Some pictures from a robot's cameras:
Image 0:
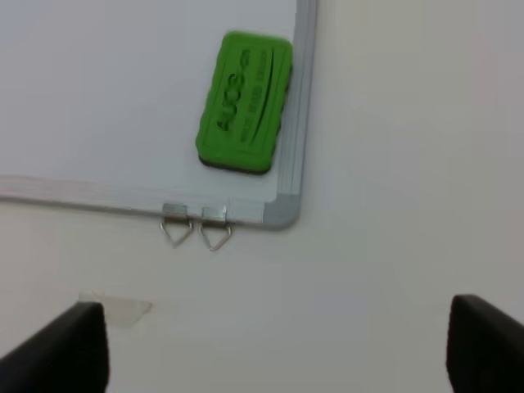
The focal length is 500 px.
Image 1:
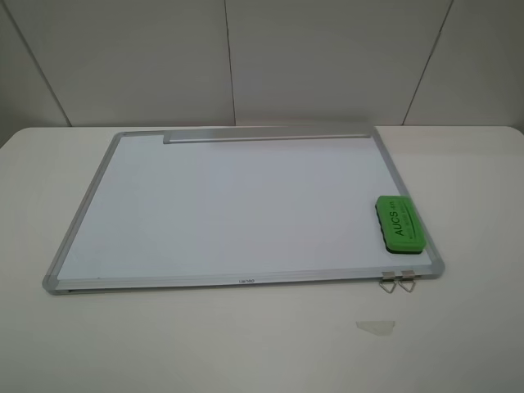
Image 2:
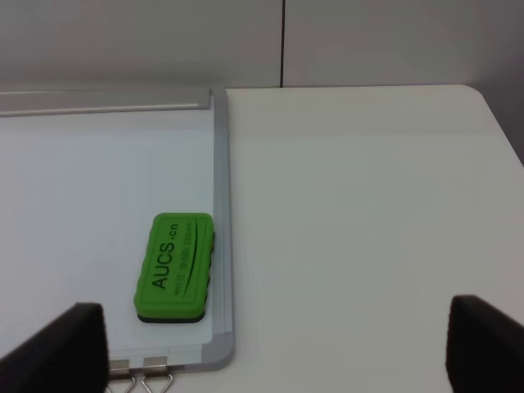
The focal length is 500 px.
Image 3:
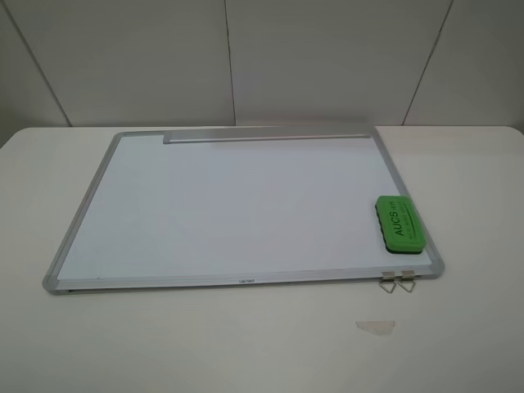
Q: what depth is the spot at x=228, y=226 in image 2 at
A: That's 49.9 centimetres.
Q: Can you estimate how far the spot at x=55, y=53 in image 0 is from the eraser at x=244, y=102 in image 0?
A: Close to 17.1 centimetres.
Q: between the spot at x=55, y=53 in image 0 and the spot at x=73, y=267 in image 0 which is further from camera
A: The spot at x=55, y=53 in image 0 sits farther back.
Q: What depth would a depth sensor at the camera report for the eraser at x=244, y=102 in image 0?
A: 38.5 centimetres or so.
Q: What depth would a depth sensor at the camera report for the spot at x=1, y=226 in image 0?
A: That's 37.3 centimetres.
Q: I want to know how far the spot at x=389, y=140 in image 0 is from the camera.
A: Its depth is about 40.0 centimetres.
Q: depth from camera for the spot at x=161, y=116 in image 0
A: 40.4 centimetres or so.
